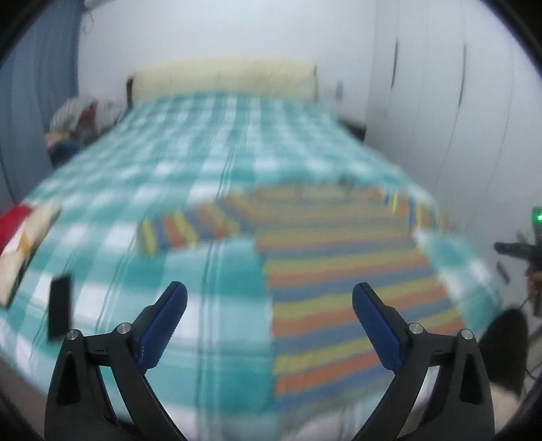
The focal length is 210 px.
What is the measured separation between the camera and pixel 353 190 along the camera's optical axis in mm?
554

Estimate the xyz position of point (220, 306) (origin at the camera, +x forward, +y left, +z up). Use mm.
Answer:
(285, 68, -116)

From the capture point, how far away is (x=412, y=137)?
3.953ft

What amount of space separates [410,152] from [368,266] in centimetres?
143.2

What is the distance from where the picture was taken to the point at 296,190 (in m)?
0.532

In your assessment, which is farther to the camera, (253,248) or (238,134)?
(238,134)

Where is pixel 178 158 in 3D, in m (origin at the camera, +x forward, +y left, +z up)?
(0.687, 0.325, 0.247)

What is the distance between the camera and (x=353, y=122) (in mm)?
1625

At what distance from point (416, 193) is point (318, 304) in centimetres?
56.8

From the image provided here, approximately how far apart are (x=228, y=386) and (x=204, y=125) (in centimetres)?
124.4

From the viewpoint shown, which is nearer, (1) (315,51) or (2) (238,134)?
(2) (238,134)

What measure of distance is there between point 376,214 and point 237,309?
40.0 centimetres

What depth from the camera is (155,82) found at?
1.223 metres

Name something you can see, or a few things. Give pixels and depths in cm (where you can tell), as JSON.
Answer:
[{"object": "cream headboard", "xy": [223, 79], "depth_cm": 130.4}, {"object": "teal plaid bed", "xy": [216, 163], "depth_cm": 65.3}, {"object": "striped sweater", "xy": [341, 271], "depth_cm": 34.3}, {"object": "black phone", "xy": [59, 310]}]

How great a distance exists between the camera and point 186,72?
1232 millimetres

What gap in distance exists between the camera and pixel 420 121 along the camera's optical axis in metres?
1.084

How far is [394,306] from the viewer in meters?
0.290

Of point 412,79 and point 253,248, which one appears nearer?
point 253,248
